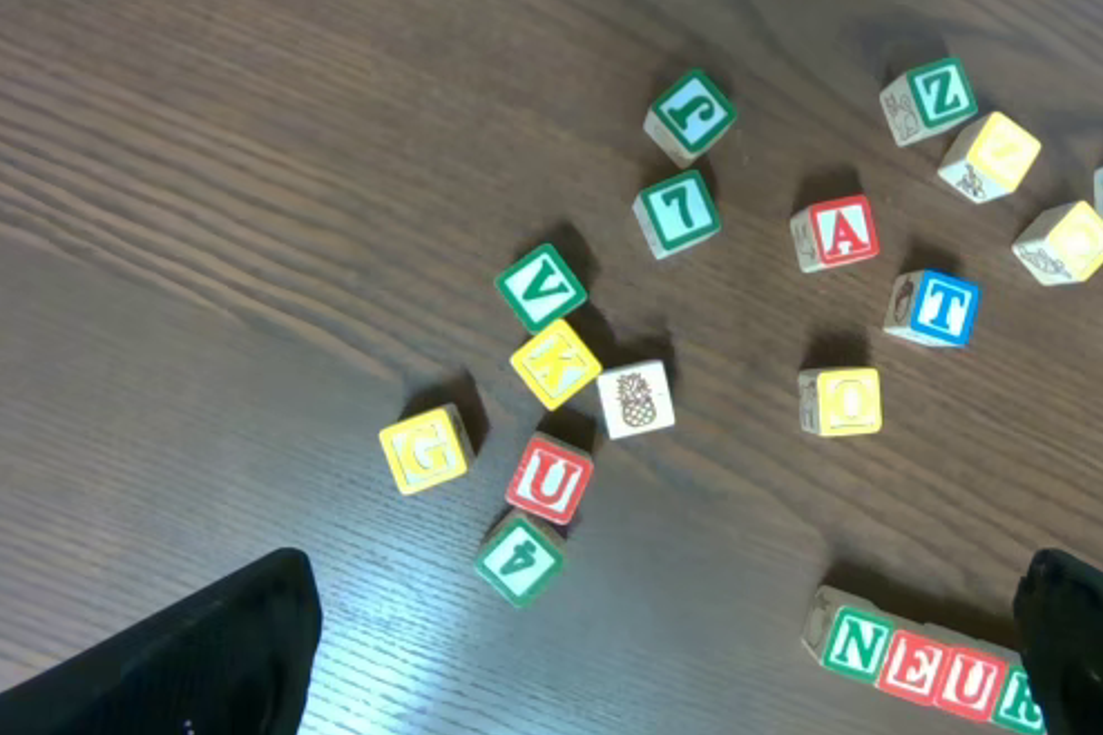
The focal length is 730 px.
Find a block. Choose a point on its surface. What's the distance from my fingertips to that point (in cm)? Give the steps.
Where the fingertips would meet: pixel (654, 593), depth ≈ 9.5 cm
Block: pixel (838, 233), depth ≈ 33.9 cm
Ahead = object depth − fingertip depth = 33.9 − 9.5 = 24.4 cm
Right of the fingertips ≈ 8.3 cm
Down from the fingertips ≈ -8.2 cm
Total distance = √(ahead² + right² + down²) = √(24.4² + 8.3² + (-8.2)²) = 27.0 cm
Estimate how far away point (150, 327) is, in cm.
32.7
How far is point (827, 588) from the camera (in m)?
0.361
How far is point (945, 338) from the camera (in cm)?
34.5
